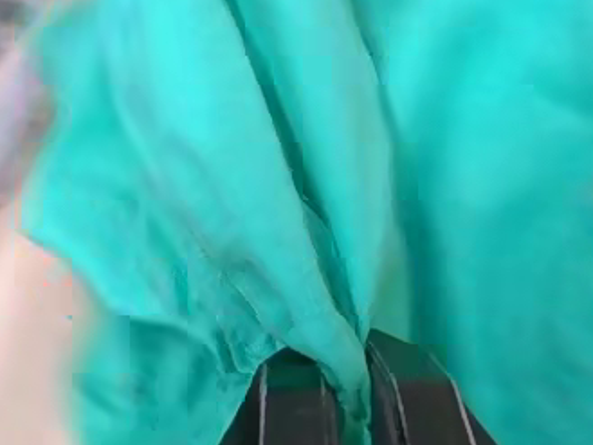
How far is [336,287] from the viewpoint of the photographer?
0.096 metres

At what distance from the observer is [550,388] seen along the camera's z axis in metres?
0.113

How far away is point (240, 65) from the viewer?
120 mm

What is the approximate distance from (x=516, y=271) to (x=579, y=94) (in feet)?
0.141

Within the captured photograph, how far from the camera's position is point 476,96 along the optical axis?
0.153 m

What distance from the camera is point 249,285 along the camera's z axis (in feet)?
0.317

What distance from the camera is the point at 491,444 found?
6.8 centimetres

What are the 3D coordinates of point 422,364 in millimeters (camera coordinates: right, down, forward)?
(14, 16, 79)

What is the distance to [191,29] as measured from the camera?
12.6 centimetres

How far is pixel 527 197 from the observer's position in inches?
5.24

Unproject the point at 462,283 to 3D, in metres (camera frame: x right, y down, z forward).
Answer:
(0.029, 0.011, 0.125)

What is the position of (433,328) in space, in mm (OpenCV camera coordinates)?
(23, 18, 120)

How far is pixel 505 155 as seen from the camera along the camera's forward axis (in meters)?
0.141
